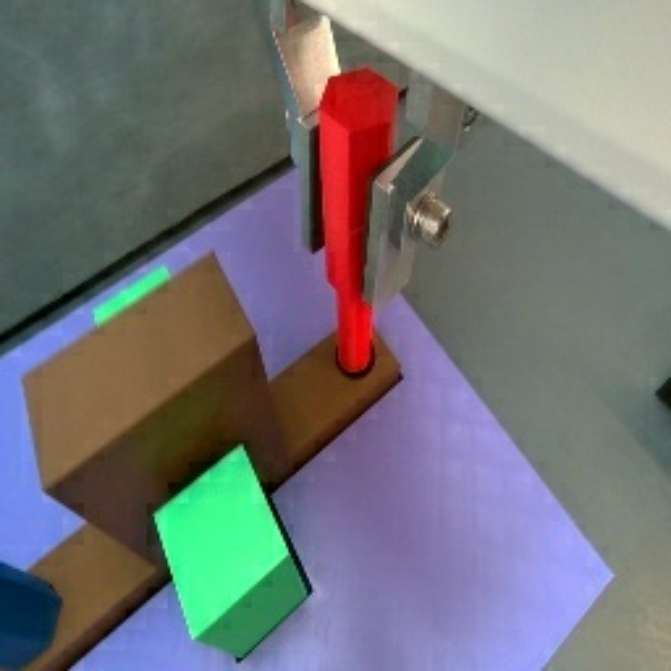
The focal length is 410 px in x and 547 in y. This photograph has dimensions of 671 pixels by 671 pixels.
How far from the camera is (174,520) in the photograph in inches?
4.75

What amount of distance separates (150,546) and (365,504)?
8.4 cm

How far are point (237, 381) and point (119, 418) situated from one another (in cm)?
3.2

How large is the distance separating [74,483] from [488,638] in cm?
14.3

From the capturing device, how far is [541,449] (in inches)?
9.21

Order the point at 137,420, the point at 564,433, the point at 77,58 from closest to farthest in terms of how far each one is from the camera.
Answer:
the point at 137,420 < the point at 564,433 < the point at 77,58

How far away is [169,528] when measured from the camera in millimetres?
120

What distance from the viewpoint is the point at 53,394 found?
0.363ft

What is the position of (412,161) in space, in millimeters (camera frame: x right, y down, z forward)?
(22, -35, 107)

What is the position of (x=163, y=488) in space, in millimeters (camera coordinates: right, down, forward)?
(-52, 36, 129)

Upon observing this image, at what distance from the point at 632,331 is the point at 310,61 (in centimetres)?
25.4

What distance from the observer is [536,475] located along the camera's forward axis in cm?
17.4

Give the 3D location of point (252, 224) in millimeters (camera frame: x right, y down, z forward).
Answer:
(-45, -52, 248)

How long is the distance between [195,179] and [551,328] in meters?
0.272

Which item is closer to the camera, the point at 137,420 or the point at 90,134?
the point at 137,420

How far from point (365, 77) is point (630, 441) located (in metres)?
0.224

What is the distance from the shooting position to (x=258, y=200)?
10.08 inches

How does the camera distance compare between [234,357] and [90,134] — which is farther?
[90,134]

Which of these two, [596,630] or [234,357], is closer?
[234,357]

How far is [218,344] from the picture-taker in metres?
0.115

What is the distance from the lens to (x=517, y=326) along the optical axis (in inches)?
10.65

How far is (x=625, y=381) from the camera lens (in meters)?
0.249

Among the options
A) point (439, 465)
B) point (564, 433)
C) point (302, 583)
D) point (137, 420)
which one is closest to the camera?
point (137, 420)
